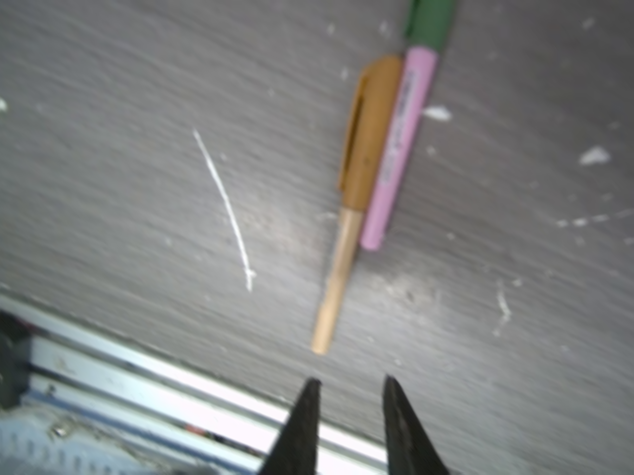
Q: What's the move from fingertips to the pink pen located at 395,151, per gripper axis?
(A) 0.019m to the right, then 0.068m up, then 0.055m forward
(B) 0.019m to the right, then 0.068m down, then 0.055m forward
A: A
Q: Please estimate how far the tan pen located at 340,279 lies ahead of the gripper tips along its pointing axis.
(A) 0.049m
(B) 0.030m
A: A
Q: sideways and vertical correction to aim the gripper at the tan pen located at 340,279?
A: 0.006m to the left, then 0.011m up
